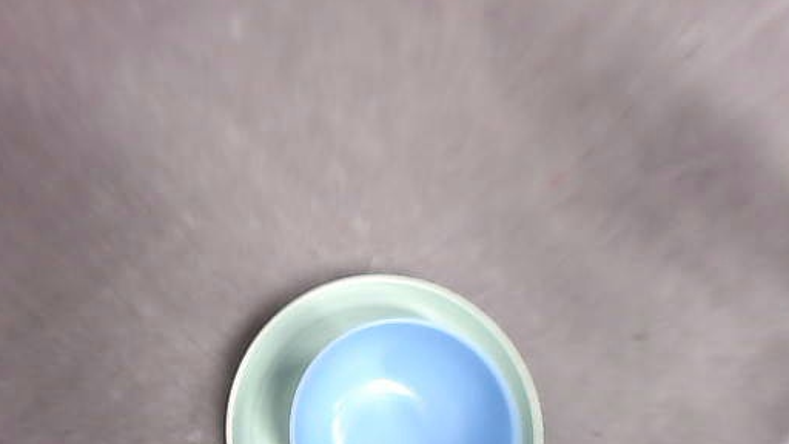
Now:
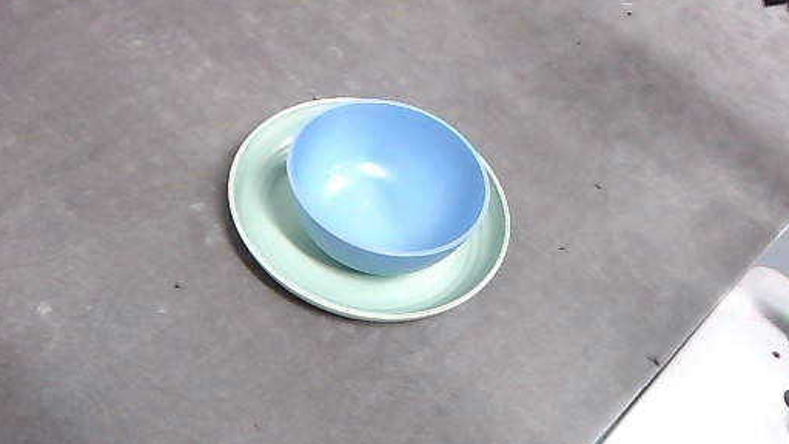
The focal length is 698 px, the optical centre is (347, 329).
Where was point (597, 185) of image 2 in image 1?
[639, 336]
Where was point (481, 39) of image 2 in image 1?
[510, 126]
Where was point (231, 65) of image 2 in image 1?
[217, 217]
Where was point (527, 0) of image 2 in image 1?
[567, 51]
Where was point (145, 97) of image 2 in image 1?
[122, 285]
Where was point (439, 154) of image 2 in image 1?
[462, 367]
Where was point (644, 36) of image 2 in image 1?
[707, 89]
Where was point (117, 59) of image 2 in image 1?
[84, 230]
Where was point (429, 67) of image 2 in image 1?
[447, 182]
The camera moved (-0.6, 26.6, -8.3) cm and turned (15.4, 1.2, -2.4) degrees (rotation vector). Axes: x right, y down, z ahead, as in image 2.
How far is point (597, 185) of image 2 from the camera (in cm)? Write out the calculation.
Same point in image 1: (639, 336)
Lens distortion: small
With the camera's turn undone = (639, 336) rotated by (-15.4, -1.2, 2.4) degrees = (629, 540)
Disparity in y = 540 - 185 = 355 px
Pixels from centre = 540 - 329 = 211 px
Depth = (focal length * move down - pixels from centre * move ahead) / disparity = (698 * 26.6 - 211 * (-8.3)) / 355 = (18566.8 - (-1751.3)) / 355 = 20318.1 / 355 = 57.2 cm
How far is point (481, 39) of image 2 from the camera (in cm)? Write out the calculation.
Same point in image 1: (510, 126)
Lens distortion: small
With the camera's turn undone = (510, 126) rotated by (-15.4, -1.2, 2.4) degrees = (493, 326)
Disparity in y = 326 - 39 = 287 px
Pixels from centre = 326 - 329 = -3 px
Depth = (focal length * move down - pixels from centre * move ahead) / disparity = (698 * 26.6 - (-3) * (-8.3)) / 287 = (18566.8 - 24.9) / 287 = 18541.9 / 287 = 64.6 cm
